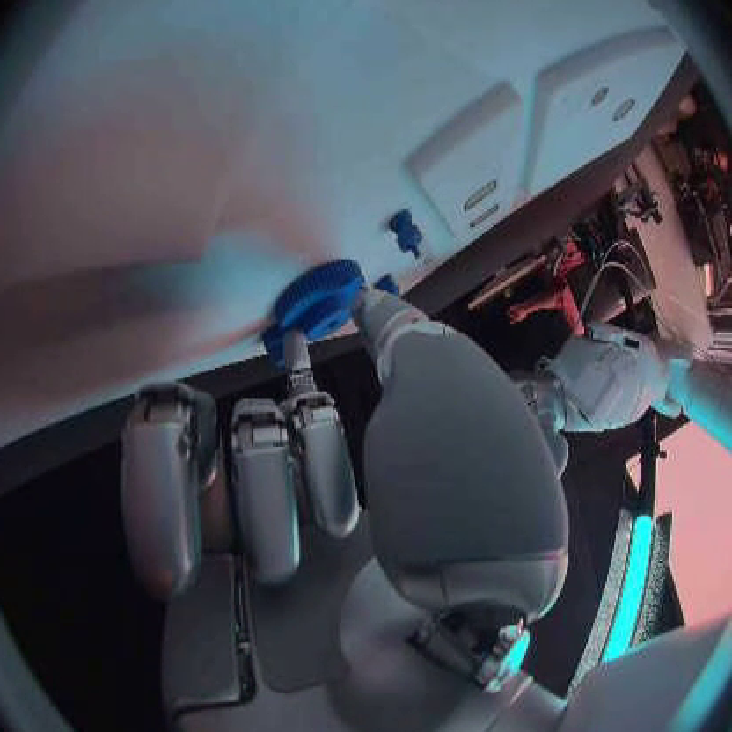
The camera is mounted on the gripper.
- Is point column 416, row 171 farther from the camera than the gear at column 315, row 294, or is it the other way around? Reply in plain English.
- The gear at column 315, row 294, by depth.
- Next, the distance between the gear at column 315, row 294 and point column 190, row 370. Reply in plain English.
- Straight line: 9.7 centimetres.
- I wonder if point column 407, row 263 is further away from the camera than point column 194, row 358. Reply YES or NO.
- YES
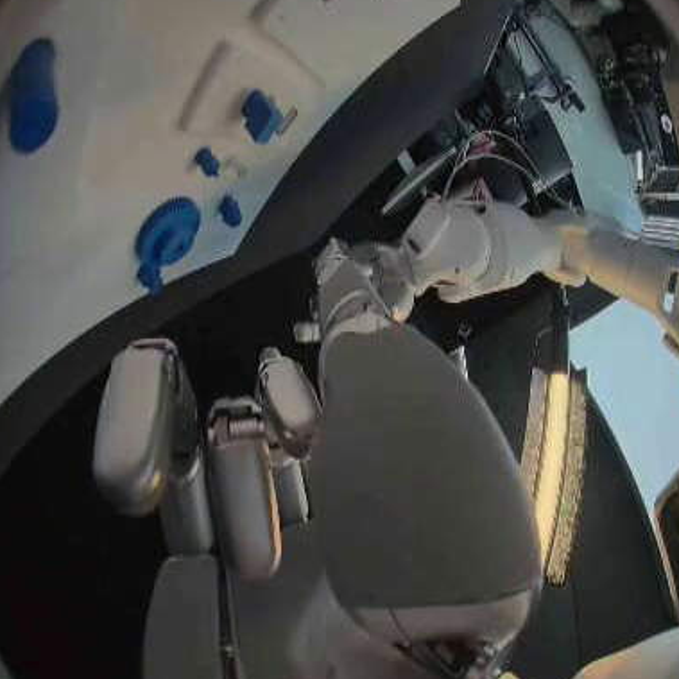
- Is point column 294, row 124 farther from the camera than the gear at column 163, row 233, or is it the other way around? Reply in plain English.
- Point column 294, row 124, by depth.
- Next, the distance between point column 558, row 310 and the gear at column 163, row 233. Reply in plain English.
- Straight line: 74.2 centimetres.
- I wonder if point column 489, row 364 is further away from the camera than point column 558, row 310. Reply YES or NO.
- YES
